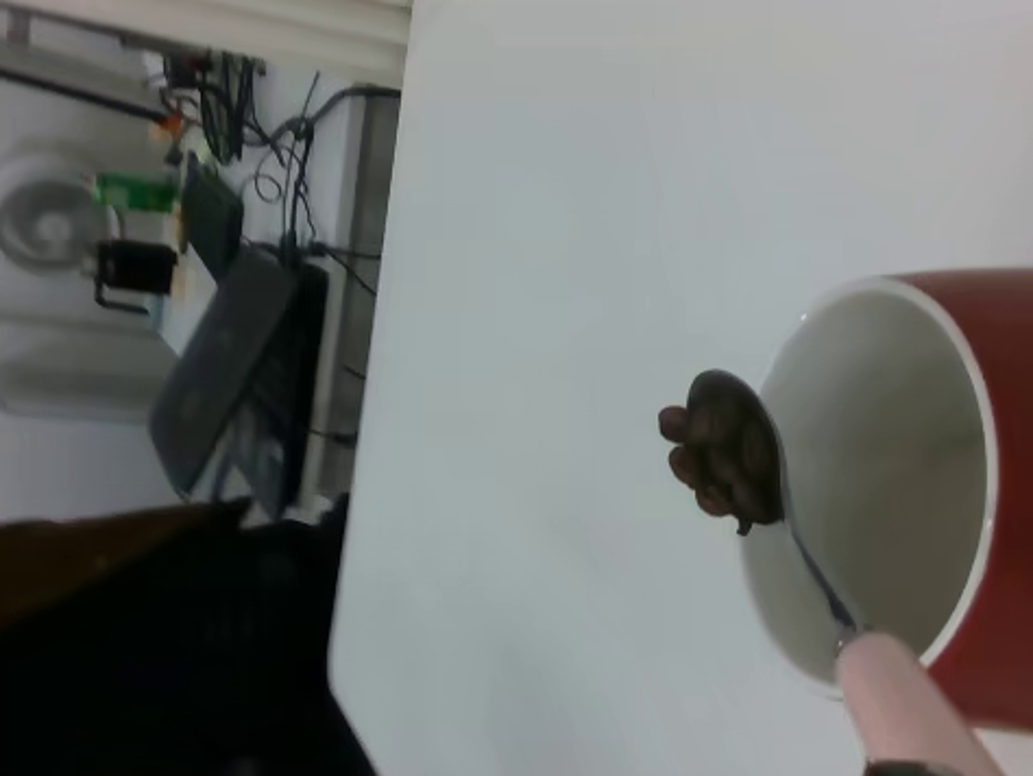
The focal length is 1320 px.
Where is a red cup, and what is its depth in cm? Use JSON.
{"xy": [903, 395], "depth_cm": 26.5}
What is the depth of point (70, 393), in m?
3.067
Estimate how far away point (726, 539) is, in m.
0.453
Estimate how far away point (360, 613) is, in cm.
87.0
